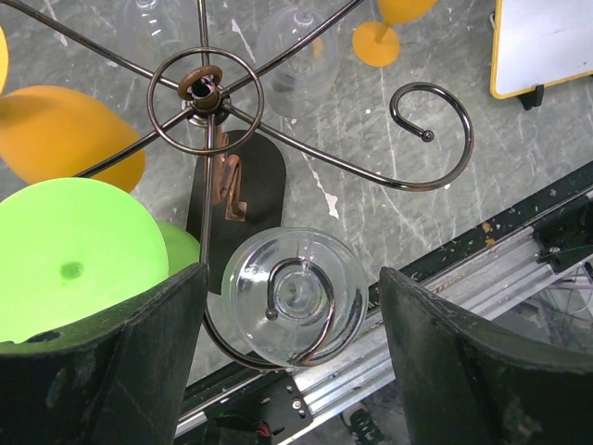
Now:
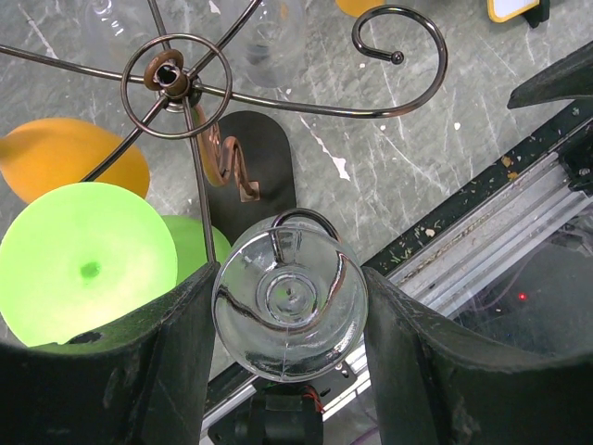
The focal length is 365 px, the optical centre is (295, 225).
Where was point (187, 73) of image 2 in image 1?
[220, 91]
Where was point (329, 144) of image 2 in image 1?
[324, 179]
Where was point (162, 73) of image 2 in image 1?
[196, 85]
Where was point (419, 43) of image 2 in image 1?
[423, 101]
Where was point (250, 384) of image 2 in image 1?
[203, 410]
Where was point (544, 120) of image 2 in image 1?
[525, 196]
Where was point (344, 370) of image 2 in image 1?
[301, 410]
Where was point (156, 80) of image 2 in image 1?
[189, 90]
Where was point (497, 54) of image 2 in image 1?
[491, 126]
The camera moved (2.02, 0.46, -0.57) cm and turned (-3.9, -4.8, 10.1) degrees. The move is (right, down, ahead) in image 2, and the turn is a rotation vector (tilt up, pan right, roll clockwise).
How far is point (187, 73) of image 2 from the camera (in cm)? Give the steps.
In image 1: (220, 91)
Lens distortion: small
Corrected for the turn = (220, 91) rotated by (3.9, 4.8, -10.1) degrees = (225, 78)
Shift in x = 225 - 187 = 38 px
Pixels from centre = 225 - 295 = -70 px
Depth = (focal length × move right - pixels from centre × move ahead) / shift = (365 × 2.02 - (-70) × (-0.57)) / 38 = (737.3 - 39.9) / 38 = 697.4 / 38 = 18.4 cm
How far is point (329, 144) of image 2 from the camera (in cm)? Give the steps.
In image 1: (324, 179)
Lens distortion: small
Corrected for the turn = (324, 179) rotated by (3.9, 4.8, -10.1) degrees = (344, 146)
Shift in x = 344 - 329 = 15 px
Pixels from centre = 344 - 295 = 49 px
Depth = (focal length × move right - pixels from centre × move ahead) / shift = (365 × 2.02 - 49 × (-0.57)) / 15 = (737.3 - (-27.93)) / 15 = 765.23 / 15 = 51.0 cm
